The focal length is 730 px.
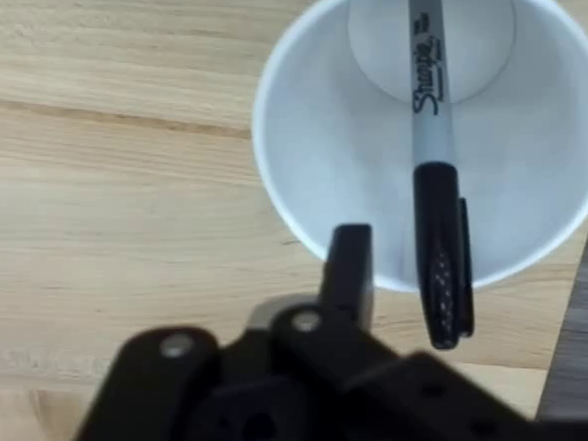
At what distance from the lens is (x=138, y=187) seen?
0.325m

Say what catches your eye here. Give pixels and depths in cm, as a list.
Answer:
- cup (536,165): 20.9 cm
- marker (430,105): 20.2 cm

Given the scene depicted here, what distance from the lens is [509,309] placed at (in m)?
0.332

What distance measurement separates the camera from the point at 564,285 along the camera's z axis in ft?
1.050

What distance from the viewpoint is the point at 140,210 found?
1.085 feet

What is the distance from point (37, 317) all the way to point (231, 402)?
27.7 cm

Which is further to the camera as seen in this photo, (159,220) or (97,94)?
(159,220)

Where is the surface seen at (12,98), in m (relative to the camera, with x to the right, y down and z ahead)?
(-0.108, -0.049, 0.311)

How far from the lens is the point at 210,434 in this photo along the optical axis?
11.6cm

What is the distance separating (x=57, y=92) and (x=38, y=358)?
0.466 feet

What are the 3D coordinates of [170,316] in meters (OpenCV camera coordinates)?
(-0.055, 0.044, 0.360)

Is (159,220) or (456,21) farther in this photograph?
(159,220)

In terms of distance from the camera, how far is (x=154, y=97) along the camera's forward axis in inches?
11.87

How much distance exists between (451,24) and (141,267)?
17.7cm

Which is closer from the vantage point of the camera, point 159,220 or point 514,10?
point 514,10

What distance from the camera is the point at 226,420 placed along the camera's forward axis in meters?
0.117

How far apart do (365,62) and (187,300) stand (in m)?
0.146

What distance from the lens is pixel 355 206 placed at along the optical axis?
21.4cm
